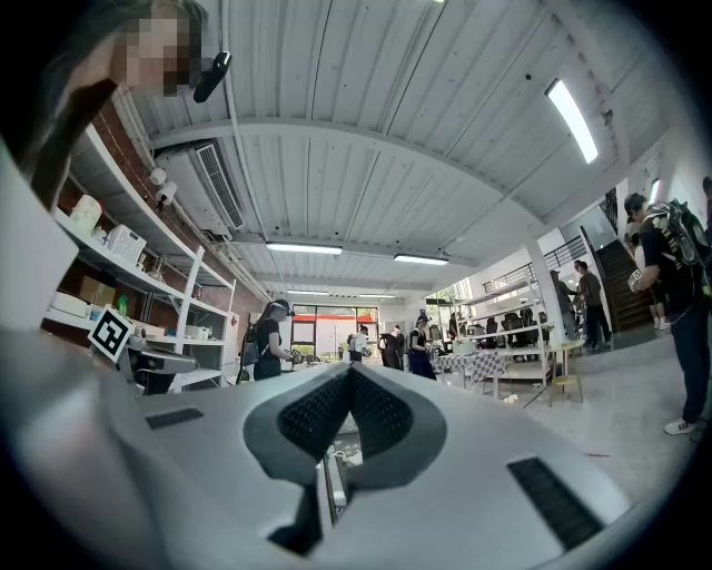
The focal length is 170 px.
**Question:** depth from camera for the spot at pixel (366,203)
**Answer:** Approximately 2.237 m.

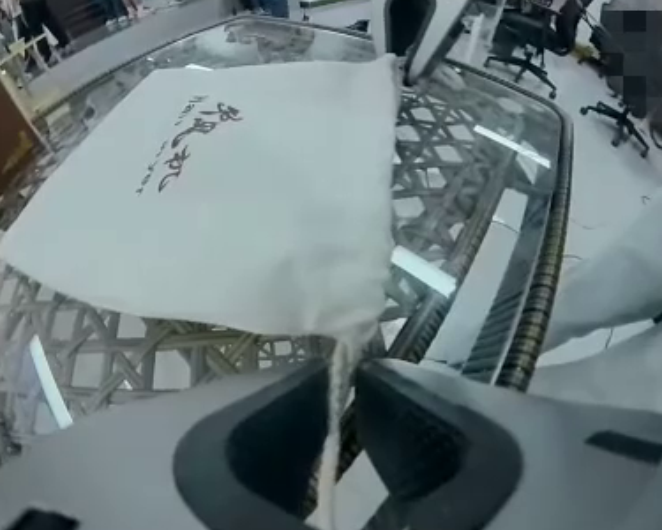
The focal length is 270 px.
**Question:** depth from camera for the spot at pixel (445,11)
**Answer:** Approximately 0.150 m.

